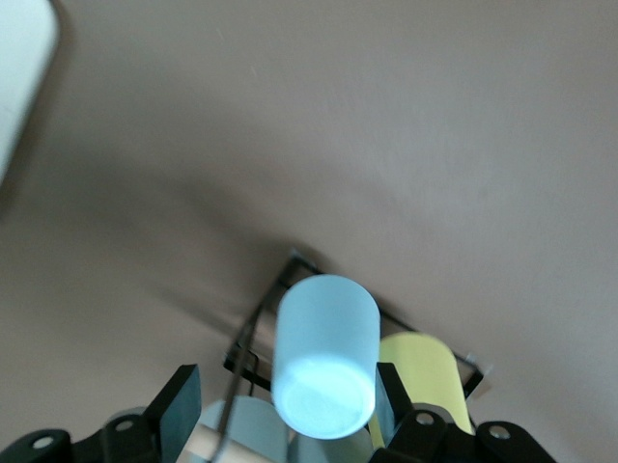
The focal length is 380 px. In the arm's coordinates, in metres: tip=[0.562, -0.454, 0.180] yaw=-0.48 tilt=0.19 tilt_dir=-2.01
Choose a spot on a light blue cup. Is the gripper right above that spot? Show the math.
Light blue cup: pixel (326, 342)
Spot straight below the gripper: (295, 284)
Error right in the picture: about 0.019 m
Error up in the picture: about -0.013 m
Picture right, in the arm's axes = (cos(yaw), sin(yaw)) = (cos(-0.48), sin(-0.48)) = (0.887, -0.462)
Picture up, in the arm's axes = (-sin(yaw), cos(yaw)) = (0.462, 0.887)
Move = error right * picture right + error up * picture up = 0.019 * (0.887, -0.462) + (-0.013) * (0.462, 0.887) = (0.011, -0.020) m
New position = tip + move = (0.562, -0.454) + (0.011, -0.020) = (0.573, -0.474) m
Distance to move = sqrt(0.011^2 + (-0.020)^2) = 0.023 m
Lined up (within 0.02 m)? 0.023 >= 0.02, so no
